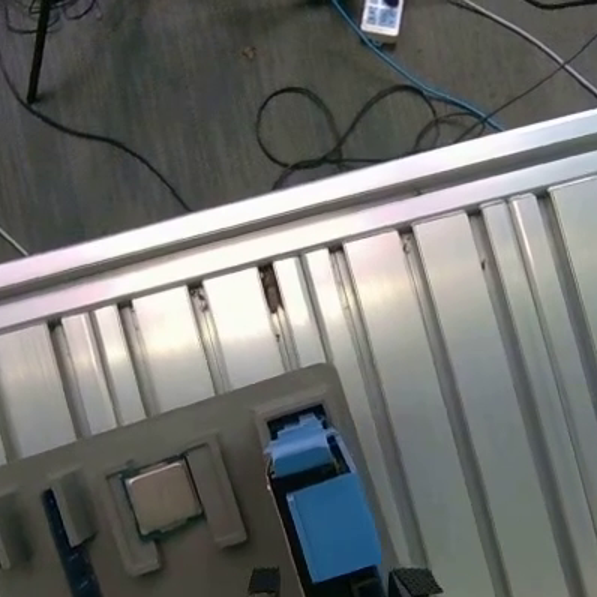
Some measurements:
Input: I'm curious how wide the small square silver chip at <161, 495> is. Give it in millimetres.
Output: I'd put it at 32 mm.
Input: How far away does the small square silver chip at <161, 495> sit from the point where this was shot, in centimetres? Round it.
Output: Looks like 31 cm.
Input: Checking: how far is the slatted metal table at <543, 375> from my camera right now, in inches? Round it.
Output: Roughly 13 in from the viewpoint.
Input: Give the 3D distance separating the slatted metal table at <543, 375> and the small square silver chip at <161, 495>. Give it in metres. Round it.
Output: Roughly 0.22 m in a straight line.
